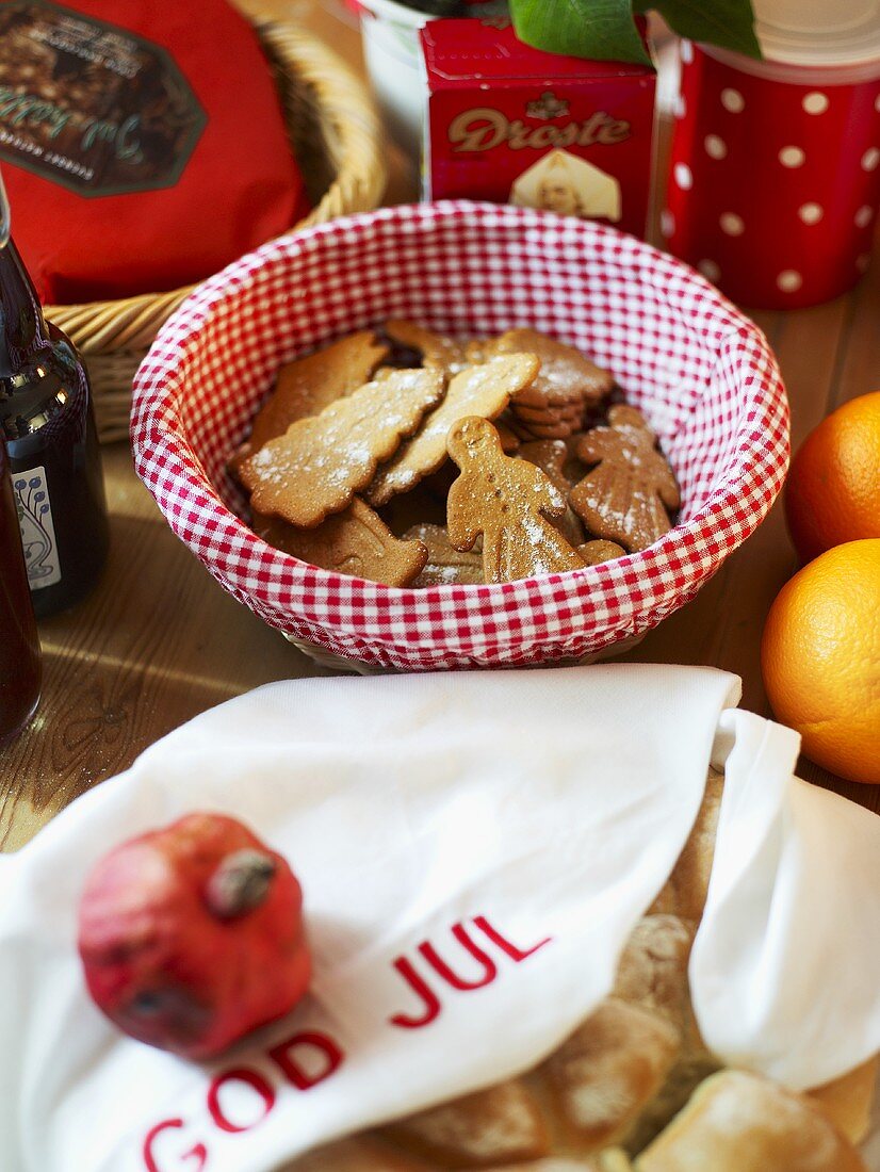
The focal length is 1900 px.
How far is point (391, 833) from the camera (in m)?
0.642
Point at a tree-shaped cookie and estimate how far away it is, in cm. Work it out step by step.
Location: (339, 448)
Opposite edges: (255, 508), (442, 373)
Apparent size = sqrt((442 - 255)^2 + (508 - 373)^2) = 231 px
Physical size ≈ 9.0 cm
Depth = focal length * physical size / apparent size = 1900 * 9.0 / 231 = 74.0 cm
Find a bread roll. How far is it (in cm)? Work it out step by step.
Location: (610, 1071)
Opposite edges: (571, 1135), (649, 1010)
Apparent size = sqrt((649 - 571)^2 + (1135 - 1010)^2) = 147 px
Physical size ≈ 4.6 cm
Depth = focal length * physical size / apparent size = 1900 * 4.6 / 147 = 59.5 cm
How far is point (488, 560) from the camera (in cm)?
70.3
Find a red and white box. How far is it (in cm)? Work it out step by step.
Location: (536, 125)
Opposite edges: (428, 80), (648, 174)
Apparent size = sqrt((648 - 428)^2 + (174 - 80)^2) = 239 px
Physical size ≈ 10.2 cm
Depth = focal length * physical size / apparent size = 1900 * 10.2 / 239 = 81.1 cm
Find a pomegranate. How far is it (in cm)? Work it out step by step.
Location: (194, 936)
Opposite edges: (184, 1055), (202, 813)
Apparent size = sqrt((202 - 184)^2 + (1055 - 813)^2) = 243 px
Physical size ≈ 7.1 cm
Depth = focal length * physical size / apparent size = 1900 * 7.1 / 243 = 55.5 cm
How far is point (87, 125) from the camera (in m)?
0.841
